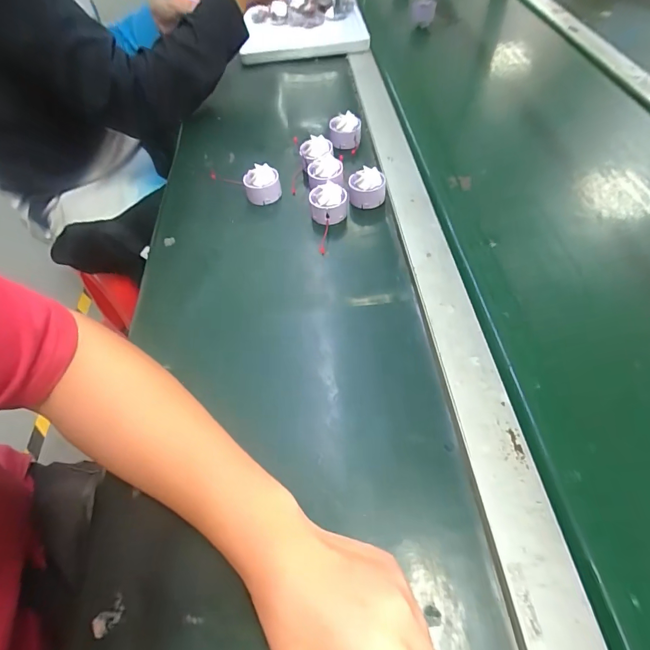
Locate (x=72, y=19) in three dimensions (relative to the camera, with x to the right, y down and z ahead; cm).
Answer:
(-31.5, -38.3, 48.7)

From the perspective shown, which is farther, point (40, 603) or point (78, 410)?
point (40, 603)

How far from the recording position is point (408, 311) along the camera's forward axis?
1.324 ft

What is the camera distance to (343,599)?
21.8 cm

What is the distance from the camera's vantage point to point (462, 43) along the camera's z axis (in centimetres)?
100.4

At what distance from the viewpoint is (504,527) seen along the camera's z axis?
284 mm

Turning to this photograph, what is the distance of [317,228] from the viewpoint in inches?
19.31

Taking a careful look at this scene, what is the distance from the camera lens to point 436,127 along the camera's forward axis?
134.8 centimetres

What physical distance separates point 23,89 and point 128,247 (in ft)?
0.845

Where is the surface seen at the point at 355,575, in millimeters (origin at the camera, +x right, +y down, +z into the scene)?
(18, 148, 230)

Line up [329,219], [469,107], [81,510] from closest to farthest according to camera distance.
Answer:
1. [81,510]
2. [329,219]
3. [469,107]

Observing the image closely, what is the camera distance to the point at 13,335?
0.265 meters

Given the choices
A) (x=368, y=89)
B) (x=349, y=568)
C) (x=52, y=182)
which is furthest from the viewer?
(x=368, y=89)

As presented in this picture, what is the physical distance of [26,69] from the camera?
1.674 ft

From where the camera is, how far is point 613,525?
547 mm

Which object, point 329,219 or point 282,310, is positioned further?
point 329,219

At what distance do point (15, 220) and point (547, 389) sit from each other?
0.957 m

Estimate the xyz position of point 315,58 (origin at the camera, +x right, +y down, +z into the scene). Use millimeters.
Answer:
(-19, -509, 745)

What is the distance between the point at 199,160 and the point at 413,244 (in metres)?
0.360

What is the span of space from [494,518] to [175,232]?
46.3 cm

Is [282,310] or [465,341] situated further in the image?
[282,310]

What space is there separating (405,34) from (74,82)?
68.7 cm

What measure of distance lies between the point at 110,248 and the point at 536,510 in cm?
74.5
